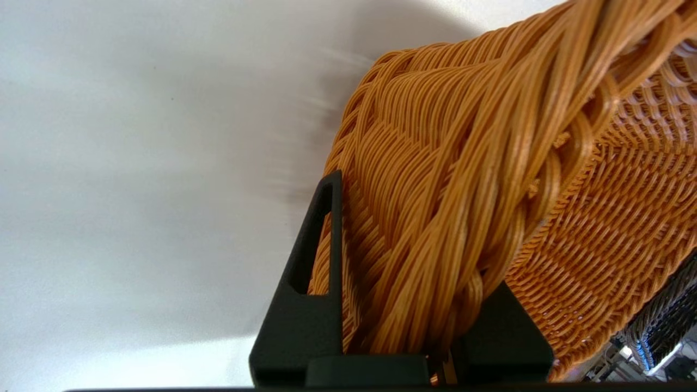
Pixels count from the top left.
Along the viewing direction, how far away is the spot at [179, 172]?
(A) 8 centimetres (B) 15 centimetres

B

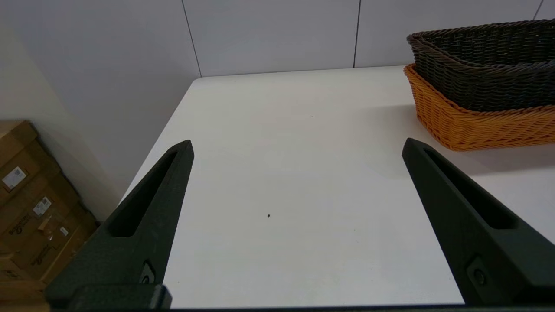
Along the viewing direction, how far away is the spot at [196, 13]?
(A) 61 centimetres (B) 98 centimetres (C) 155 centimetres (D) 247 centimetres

A

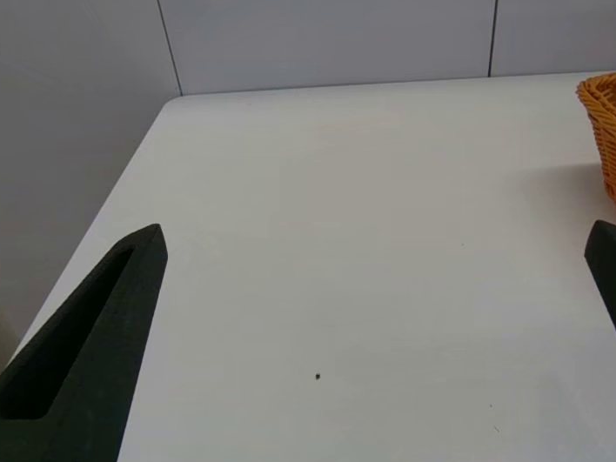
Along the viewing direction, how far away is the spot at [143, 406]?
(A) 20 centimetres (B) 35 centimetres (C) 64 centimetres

B

